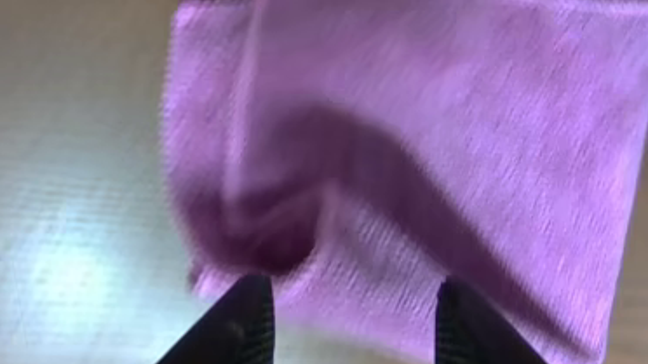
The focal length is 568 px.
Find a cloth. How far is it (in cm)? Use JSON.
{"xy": [450, 119], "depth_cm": 19.5}
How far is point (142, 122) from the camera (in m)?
0.18
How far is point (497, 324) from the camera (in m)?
0.07
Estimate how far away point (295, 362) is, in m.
0.20
